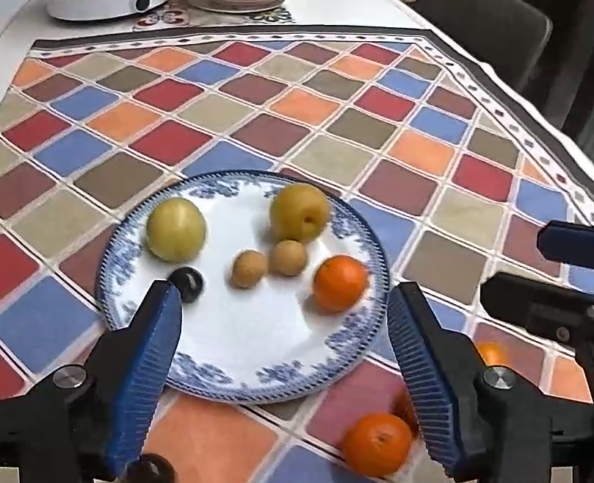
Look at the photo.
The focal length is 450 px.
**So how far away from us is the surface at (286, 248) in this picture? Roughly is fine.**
About 34 centimeters

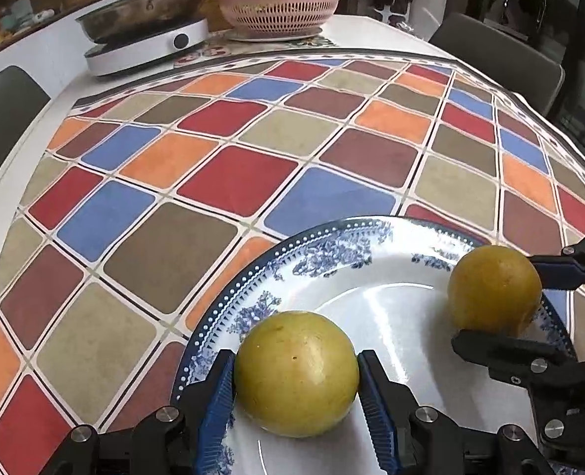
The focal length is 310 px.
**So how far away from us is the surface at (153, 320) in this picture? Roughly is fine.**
About 15 centimeters

